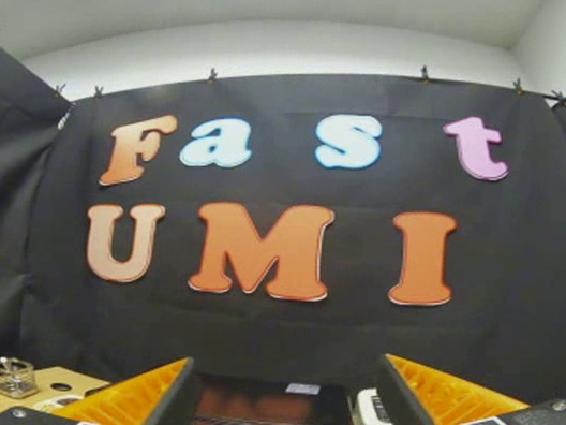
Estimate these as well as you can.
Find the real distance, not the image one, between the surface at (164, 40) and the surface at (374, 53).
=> 1481mm
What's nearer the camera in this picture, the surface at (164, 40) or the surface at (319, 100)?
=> the surface at (319, 100)
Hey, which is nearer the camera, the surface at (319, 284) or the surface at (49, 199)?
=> the surface at (319, 284)
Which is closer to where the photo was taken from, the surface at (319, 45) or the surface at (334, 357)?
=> the surface at (334, 357)
